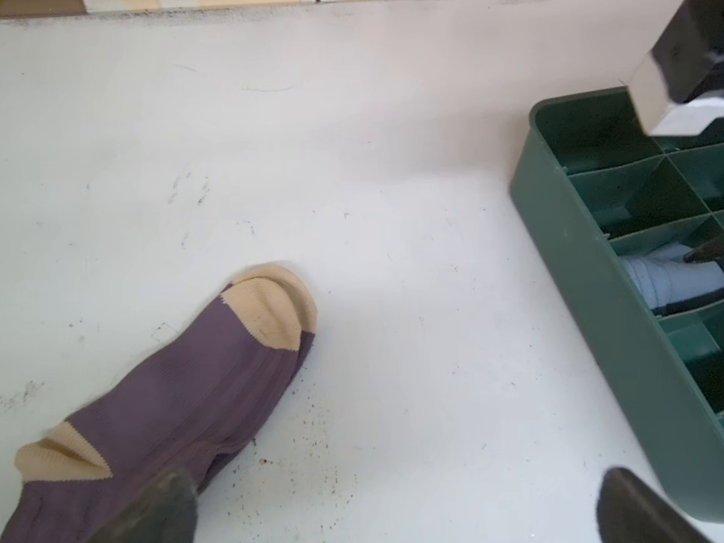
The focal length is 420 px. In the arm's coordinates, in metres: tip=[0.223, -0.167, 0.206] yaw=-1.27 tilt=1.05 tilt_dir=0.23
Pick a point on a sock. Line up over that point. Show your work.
Sock: pixel (194, 402)
Where the gripper would land: (352, 530)
Error right in the picture: about -0.109 m
Error up in the picture: about 0.067 m
Picture right, in the arm's axes = (cos(yaw), sin(yaw)) = (cos(-1.27), sin(-1.27)) = (0.296, -0.955)
Picture up, in the arm's axes = (-sin(yaw), cos(yaw)) = (0.955, 0.296)
Move = error right * picture right + error up * picture up = -0.109 * (0.296, -0.955) + 0.067 * (0.955, 0.296) = (0.032, 0.124) m
New position = tip + move = (0.223, -0.167) + (0.032, 0.124) = (0.255, -0.043) m
Length of the move = sqrt(0.032^2 + 0.124^2) = 0.128 m
Lined up before moving (within 0.02 m)? 0.128 >= 0.02, so no
